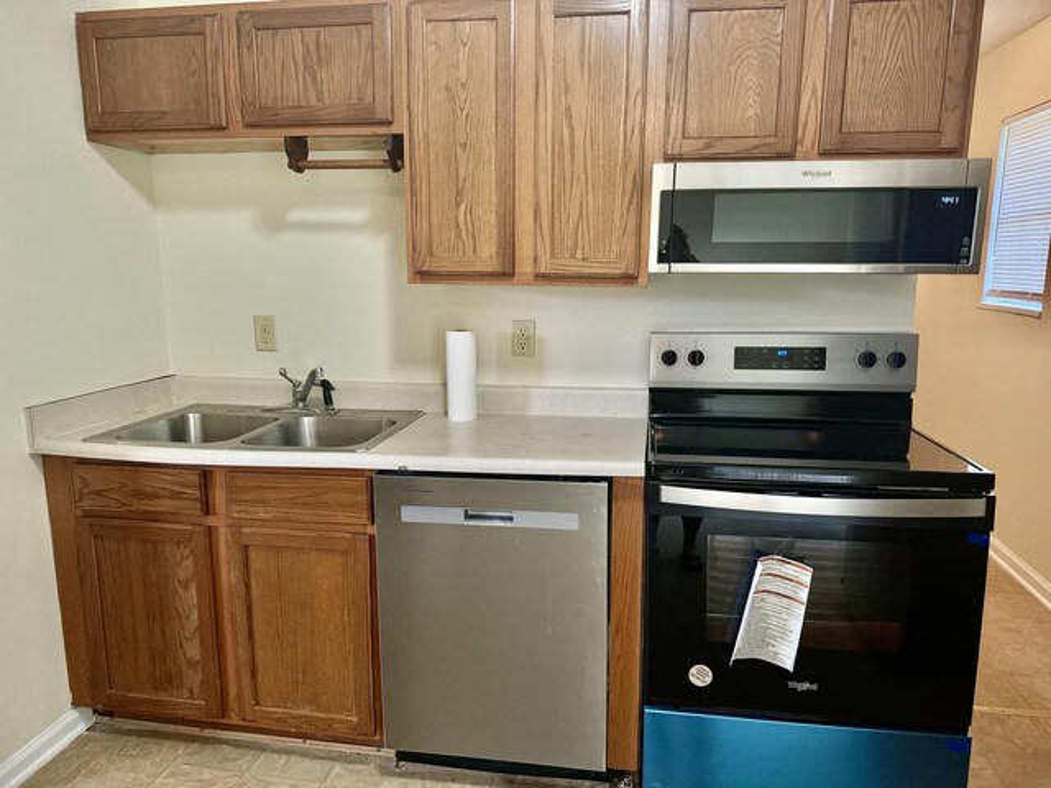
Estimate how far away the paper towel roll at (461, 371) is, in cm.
217.2
